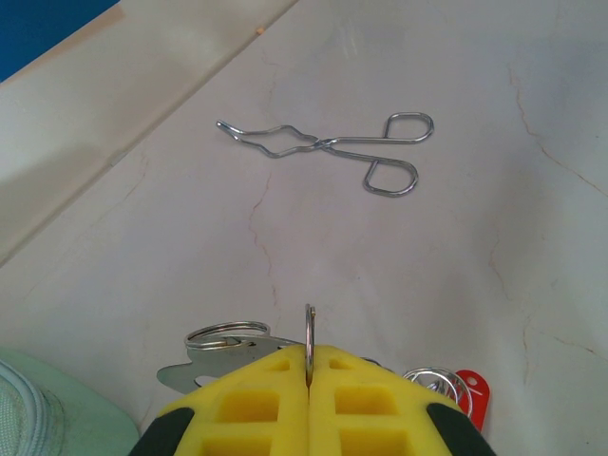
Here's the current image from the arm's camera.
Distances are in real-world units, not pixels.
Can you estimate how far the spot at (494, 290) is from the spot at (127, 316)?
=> 29.9 cm
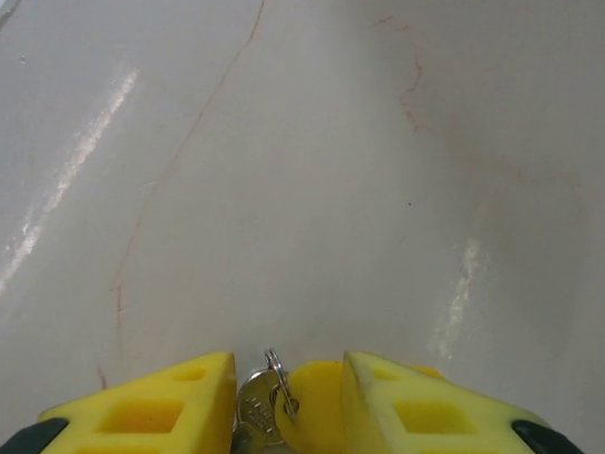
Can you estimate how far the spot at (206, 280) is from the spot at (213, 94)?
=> 4.9 cm
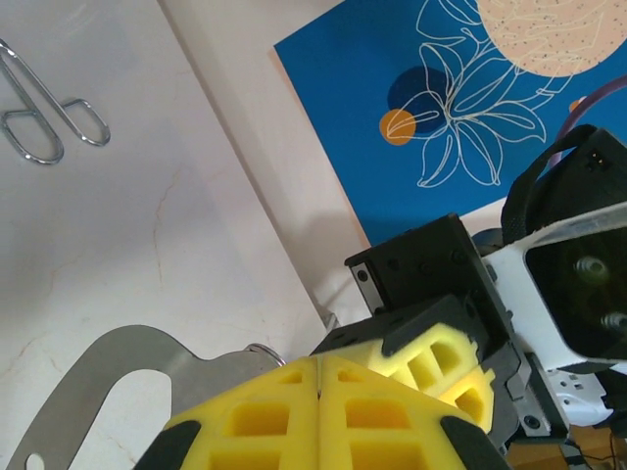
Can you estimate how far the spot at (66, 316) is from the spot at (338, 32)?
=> 59.8 cm
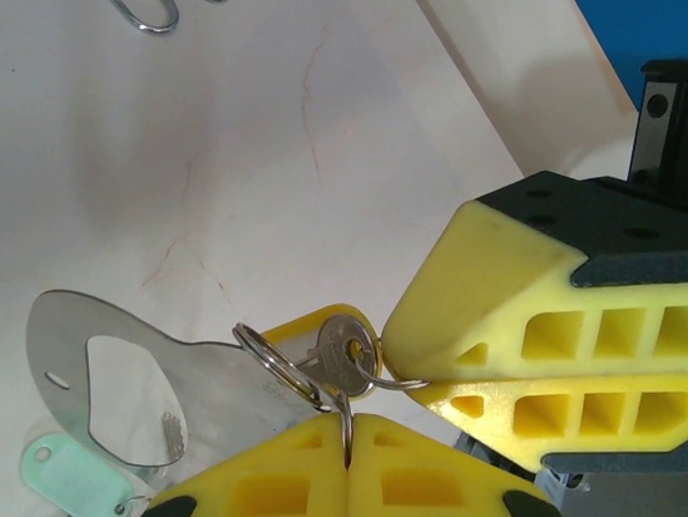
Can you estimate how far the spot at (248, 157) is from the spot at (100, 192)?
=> 10.2 cm
